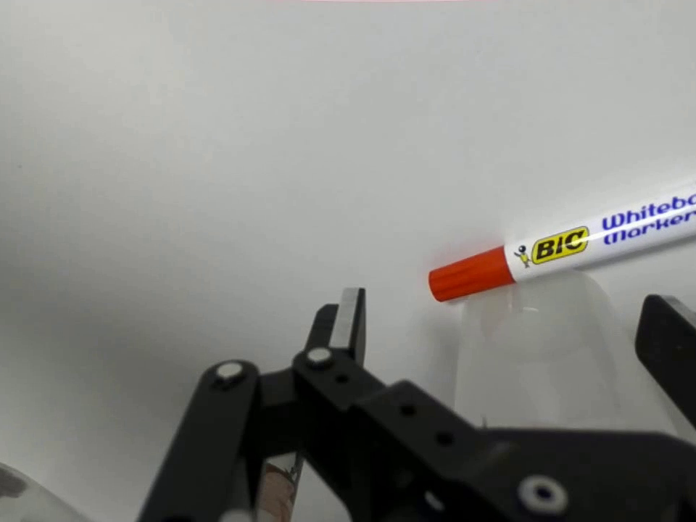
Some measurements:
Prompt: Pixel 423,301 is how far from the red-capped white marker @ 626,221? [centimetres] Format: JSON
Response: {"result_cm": 10.1}

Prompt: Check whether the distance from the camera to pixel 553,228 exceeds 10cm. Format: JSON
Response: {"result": true}

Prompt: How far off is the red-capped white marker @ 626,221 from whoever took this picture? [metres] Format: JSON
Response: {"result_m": 0.187}

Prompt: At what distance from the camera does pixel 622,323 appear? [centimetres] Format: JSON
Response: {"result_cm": 24.1}

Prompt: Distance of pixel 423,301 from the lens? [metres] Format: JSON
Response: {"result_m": 0.250}

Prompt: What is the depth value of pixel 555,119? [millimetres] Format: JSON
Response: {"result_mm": 181}

